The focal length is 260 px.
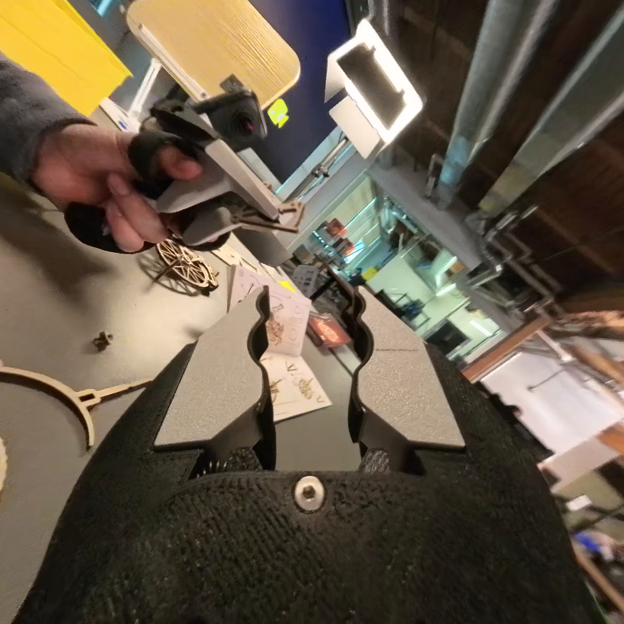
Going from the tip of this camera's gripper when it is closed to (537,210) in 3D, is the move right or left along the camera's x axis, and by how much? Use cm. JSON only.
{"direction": "right", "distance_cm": 292.9}

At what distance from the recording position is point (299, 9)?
1.433m

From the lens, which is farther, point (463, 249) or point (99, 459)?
point (463, 249)

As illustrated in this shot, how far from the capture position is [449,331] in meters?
2.045

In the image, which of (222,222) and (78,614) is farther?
(222,222)

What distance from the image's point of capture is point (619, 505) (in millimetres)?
4311

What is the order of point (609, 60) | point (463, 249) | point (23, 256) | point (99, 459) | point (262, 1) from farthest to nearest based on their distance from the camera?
point (463, 249) > point (609, 60) > point (262, 1) > point (23, 256) > point (99, 459)

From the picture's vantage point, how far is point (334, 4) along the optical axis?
1.520m

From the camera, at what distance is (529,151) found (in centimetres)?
252.5

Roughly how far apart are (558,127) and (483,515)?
3.285 m

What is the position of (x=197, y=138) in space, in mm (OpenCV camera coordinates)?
(-74, -113, 170)

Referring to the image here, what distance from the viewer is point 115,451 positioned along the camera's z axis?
6.1 centimetres

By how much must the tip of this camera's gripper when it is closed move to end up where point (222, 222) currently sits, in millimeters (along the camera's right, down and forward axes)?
(-64, -51, 35)

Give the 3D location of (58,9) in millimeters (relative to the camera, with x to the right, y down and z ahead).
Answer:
(-284, -338, 293)

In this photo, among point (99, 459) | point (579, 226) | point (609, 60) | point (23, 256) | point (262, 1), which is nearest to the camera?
point (99, 459)

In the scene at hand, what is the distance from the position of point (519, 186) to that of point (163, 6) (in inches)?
144.09

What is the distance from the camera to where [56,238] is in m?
0.196

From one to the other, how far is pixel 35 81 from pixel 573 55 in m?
3.751

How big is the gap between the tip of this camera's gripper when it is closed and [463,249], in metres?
5.422

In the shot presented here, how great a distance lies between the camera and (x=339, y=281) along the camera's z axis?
254.6 centimetres

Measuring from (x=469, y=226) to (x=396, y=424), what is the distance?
17.417ft

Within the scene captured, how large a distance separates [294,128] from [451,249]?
3.859 meters

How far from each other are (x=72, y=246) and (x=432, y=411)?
26.6 cm

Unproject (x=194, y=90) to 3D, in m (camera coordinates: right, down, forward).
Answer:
(-0.243, -0.456, 0.539)

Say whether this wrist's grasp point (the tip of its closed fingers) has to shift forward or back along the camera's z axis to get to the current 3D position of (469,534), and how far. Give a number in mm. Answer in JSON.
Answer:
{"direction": "back", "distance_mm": 108}

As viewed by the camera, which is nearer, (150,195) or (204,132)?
(204,132)

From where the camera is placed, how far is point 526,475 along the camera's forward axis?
5.6cm
